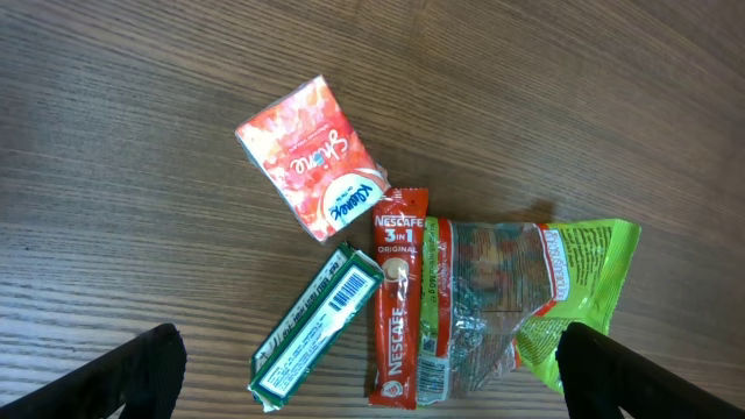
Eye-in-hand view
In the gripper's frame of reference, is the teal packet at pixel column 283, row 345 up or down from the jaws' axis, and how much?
0.084 m down
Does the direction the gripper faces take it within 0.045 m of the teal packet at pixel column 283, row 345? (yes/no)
No
